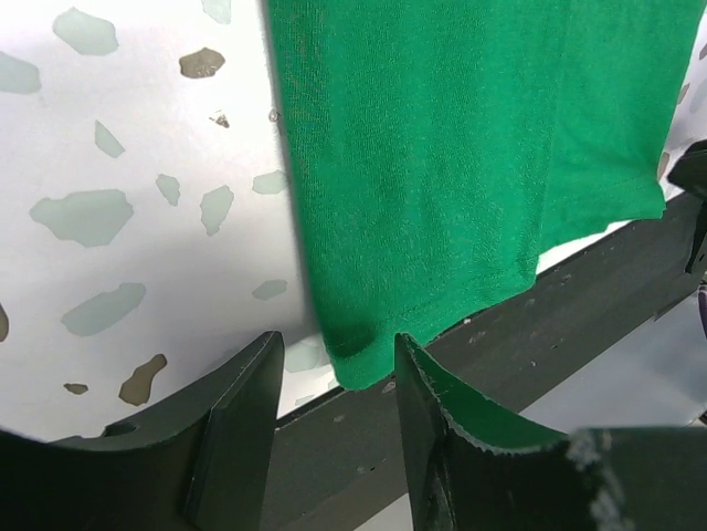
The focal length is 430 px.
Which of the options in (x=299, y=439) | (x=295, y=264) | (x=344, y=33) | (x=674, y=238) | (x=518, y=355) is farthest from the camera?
(x=674, y=238)

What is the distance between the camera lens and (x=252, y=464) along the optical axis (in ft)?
0.335

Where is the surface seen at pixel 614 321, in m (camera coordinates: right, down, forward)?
(0.182, 0.037, 0.306)

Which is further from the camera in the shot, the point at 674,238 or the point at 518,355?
the point at 674,238

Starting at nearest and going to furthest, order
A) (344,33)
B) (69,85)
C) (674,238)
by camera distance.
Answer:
(69,85) < (344,33) < (674,238)

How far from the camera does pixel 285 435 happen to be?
6.87 inches

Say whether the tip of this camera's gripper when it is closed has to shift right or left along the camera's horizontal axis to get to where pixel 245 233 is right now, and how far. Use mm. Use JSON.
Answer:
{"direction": "left", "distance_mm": 25}

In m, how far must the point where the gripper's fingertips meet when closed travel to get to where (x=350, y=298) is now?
0.015

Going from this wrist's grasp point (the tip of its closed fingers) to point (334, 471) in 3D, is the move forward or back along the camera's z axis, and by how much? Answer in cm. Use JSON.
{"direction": "forward", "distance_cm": 5.3}

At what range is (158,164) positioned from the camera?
0.342ft

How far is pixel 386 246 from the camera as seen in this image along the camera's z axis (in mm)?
151

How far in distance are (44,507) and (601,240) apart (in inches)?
10.75

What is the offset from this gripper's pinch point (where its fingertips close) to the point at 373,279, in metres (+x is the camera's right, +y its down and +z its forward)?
(0.013, -0.021, 0.005)

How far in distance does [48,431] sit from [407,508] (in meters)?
0.204

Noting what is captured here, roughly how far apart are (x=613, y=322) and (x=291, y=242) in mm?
271

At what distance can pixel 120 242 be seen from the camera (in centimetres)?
10.8

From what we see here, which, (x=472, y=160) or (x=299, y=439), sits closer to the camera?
(x=472, y=160)

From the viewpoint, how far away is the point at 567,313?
0.858 feet

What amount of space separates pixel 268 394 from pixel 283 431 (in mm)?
61

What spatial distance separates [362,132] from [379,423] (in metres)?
0.137

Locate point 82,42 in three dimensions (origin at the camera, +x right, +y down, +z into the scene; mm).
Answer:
(-56, -46, 86)

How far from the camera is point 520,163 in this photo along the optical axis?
0.556 ft

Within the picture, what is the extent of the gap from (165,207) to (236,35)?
4.5cm

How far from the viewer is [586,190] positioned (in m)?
0.198

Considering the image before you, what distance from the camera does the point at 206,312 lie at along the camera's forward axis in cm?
13.1

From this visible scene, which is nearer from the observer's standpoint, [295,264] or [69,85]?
[69,85]

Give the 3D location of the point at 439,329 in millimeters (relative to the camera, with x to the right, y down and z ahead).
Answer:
(33, 25, 183)
